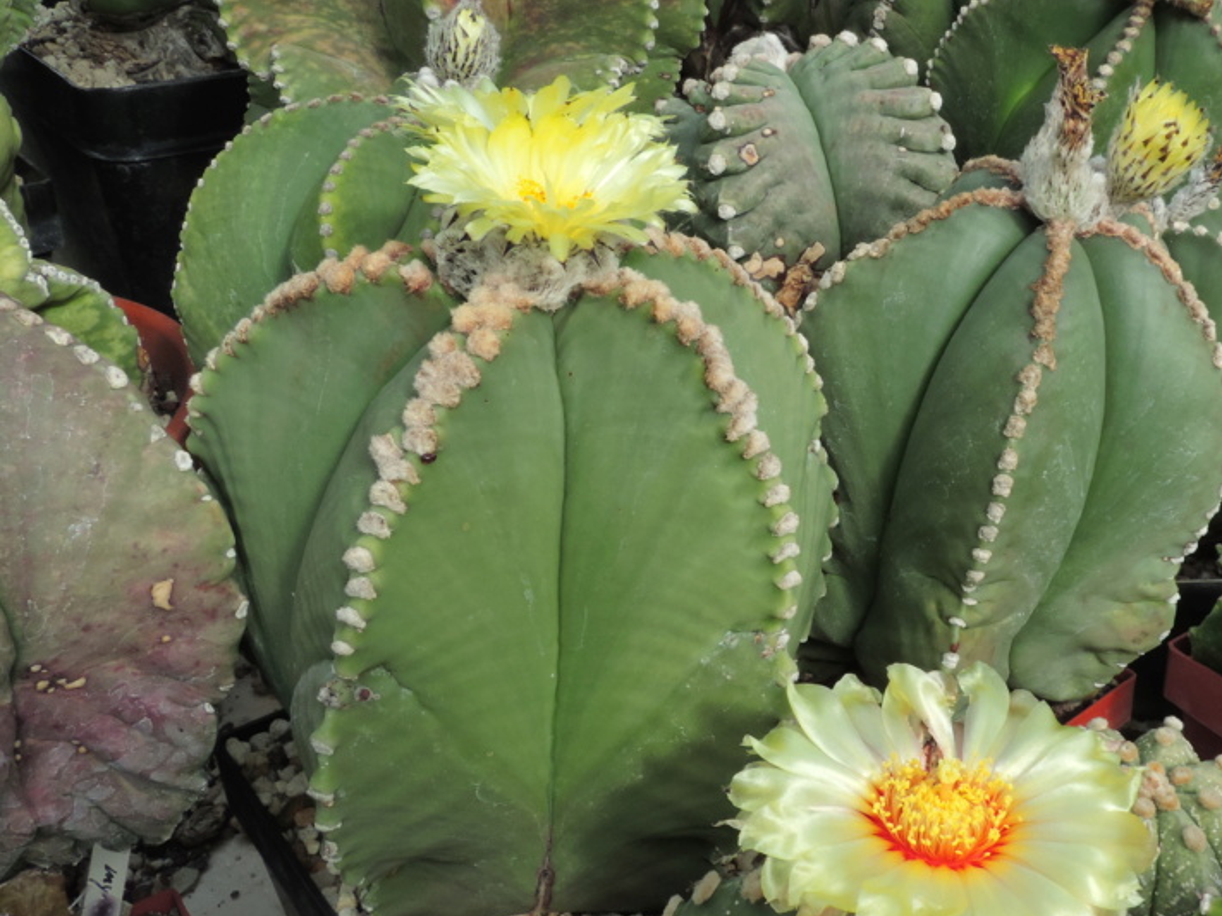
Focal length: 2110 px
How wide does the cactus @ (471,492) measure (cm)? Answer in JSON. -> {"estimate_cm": 11.2}
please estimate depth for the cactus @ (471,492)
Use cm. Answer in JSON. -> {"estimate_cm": 38.0}
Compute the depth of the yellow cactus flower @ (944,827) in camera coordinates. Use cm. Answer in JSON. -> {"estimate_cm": 35.9}
